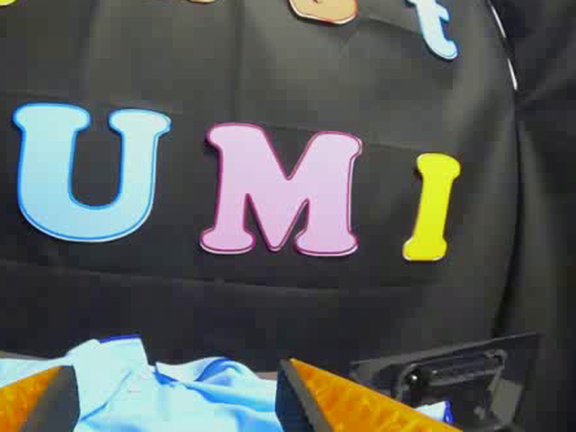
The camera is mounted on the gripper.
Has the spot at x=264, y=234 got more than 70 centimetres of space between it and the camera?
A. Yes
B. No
A.
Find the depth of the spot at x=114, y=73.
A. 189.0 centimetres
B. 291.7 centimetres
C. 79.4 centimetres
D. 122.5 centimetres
C.
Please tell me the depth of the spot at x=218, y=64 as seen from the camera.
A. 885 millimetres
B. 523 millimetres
A.
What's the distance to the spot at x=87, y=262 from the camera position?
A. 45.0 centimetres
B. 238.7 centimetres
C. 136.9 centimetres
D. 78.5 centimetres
D.
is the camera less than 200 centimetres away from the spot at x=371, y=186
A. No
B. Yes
B.
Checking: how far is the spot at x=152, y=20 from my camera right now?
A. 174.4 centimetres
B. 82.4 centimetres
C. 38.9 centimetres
B.
